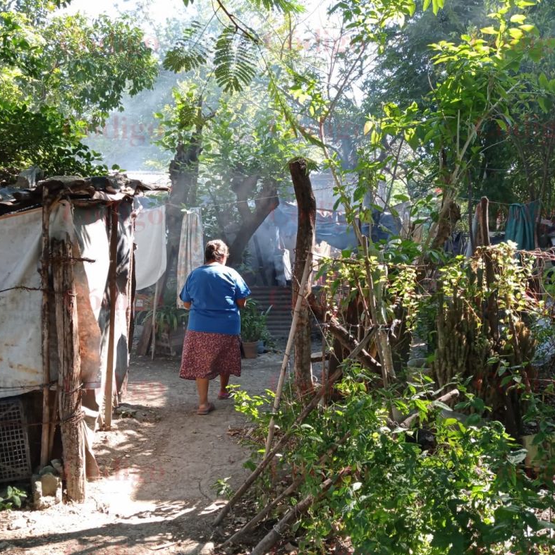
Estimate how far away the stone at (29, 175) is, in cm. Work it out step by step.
Edges: (16, 177), (43, 176)
Actual size ~ 21.4 cm
Size in the image = sqrt((43 - 16)**2 + (177 - 176)**2) = 27 px
Focal length ~ 620 px
Distance = focal length * actual size / size in the image = 620 * 21.4 / 27 = 491.4 cm
